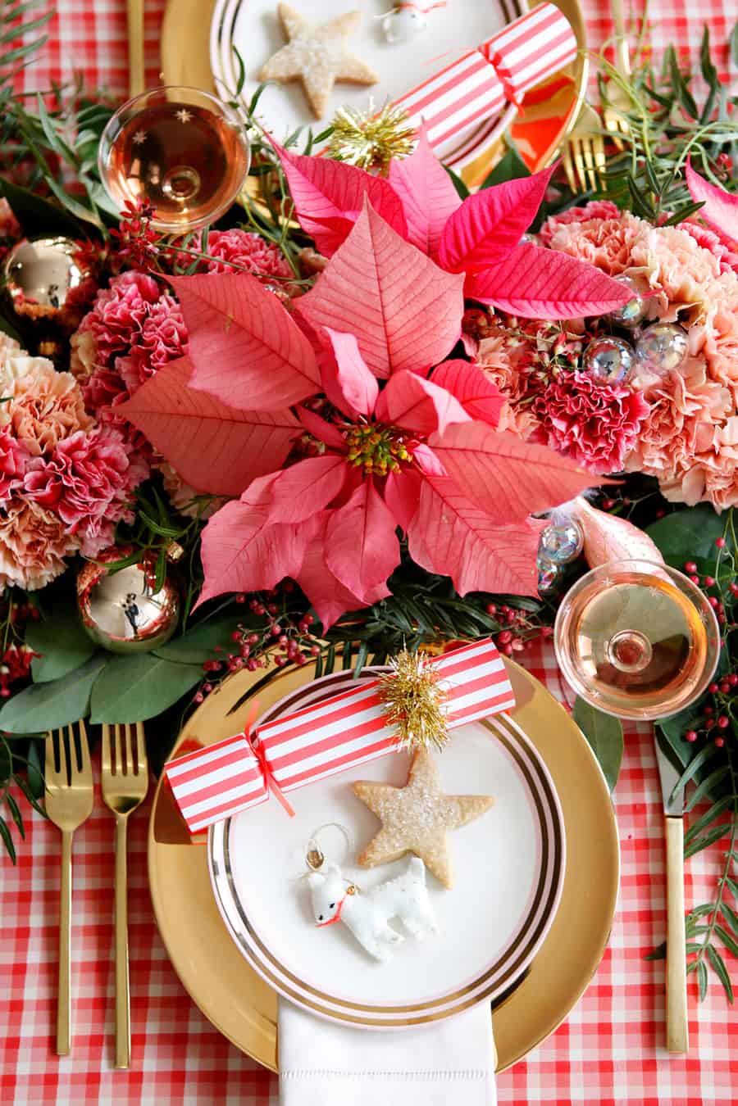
Operator: In this picture, how far from the camera is the red and white striped christmas cracker near 328,738?
Robot: 90.5 cm.
Operator: How far does the white plate with gold stripe near 464,912 lie from the point of view of this shot?
Robot: 90.6 cm.
Operator: How far away does the gold fork near 124,802 sit from the point where this was shot?
Robot: 92.9 cm.
